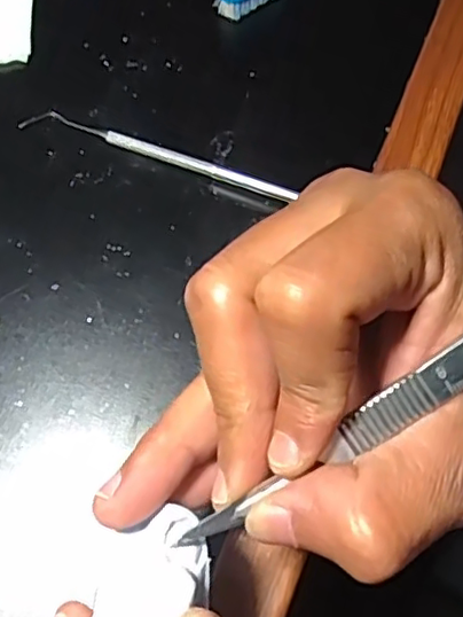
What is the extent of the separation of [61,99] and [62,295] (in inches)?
3.55

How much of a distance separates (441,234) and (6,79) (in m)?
0.211

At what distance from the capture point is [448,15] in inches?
11.66

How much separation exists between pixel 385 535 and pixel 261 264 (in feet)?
0.216

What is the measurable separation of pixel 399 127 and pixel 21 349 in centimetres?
17.1

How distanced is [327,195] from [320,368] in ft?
0.166

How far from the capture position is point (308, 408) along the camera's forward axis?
0.160 m

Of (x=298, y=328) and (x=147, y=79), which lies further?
(x=147, y=79)

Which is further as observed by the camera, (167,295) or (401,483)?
(167,295)

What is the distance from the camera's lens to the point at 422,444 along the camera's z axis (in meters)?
0.163

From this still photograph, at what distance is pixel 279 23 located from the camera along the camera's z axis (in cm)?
31.7

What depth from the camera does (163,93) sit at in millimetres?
286

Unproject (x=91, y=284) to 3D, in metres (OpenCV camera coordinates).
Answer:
(-0.052, -0.009, 0.255)

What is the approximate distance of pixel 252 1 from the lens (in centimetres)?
29.9

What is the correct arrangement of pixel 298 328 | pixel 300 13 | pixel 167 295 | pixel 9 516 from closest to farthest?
1. pixel 298 328
2. pixel 9 516
3. pixel 167 295
4. pixel 300 13

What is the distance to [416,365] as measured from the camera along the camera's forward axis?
0.558 ft

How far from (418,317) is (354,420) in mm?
29

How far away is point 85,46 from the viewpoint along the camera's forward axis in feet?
0.971

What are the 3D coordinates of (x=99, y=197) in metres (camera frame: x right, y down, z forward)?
(-0.053, -0.044, 0.268)

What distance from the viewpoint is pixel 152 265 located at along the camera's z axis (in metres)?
0.258

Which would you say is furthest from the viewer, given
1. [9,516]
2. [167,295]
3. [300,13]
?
[300,13]

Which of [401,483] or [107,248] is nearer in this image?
[401,483]

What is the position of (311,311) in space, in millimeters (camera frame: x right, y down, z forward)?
(17, 0, 146)
